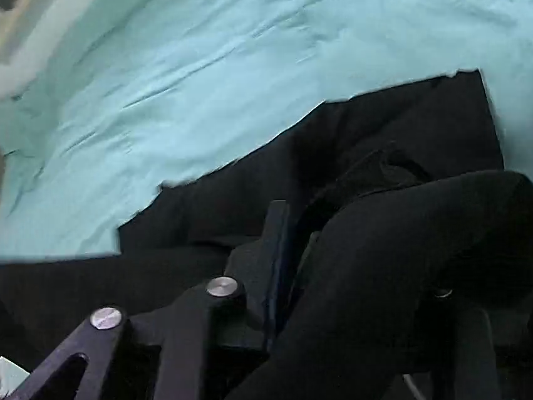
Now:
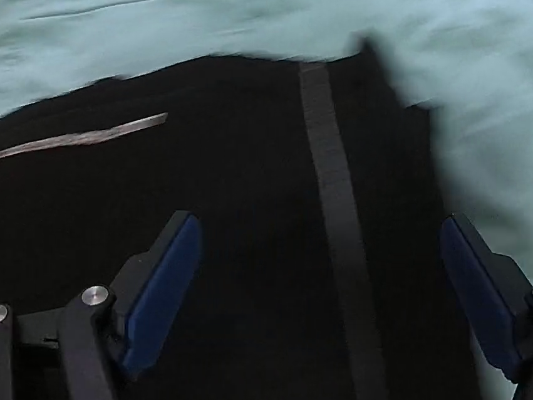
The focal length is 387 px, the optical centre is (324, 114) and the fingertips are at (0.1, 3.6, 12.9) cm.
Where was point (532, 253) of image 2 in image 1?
out of view
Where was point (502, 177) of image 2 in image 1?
out of view
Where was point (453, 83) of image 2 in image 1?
[489, 42]
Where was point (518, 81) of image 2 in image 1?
out of view
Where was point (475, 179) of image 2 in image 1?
[531, 121]
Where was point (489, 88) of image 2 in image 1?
[521, 36]
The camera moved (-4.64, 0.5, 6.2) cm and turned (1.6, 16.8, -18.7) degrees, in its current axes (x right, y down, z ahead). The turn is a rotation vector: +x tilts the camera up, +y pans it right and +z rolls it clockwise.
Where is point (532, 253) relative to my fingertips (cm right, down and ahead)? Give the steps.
Same point in image 1: out of view, so can't triangulate
Depth ≈ 25.5 cm
Right of the camera ≈ 16.1 cm
Down from the camera ≈ 10.8 cm
From the fingertips = (right, down, depth) - fingertips = (16.1, 10.8, 25.5) - (0.1, 3.6, 12.9) = (16.0, 7.2, 12.6) cm
Between the fingers? no
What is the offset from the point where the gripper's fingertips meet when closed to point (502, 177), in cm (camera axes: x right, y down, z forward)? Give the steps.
Same point in image 1: out of view, so can't triangulate
Depth ≈ 29.0 cm
Right of the camera ≈ 14.6 cm
Down from the camera ≈ 5.1 cm
From the fingertips = (right, down, depth) - fingertips = (14.6, 5.1, 29.0) - (0.1, 3.6, 12.9) = (14.5, 1.5, 16.1) cm
Between the fingers? no
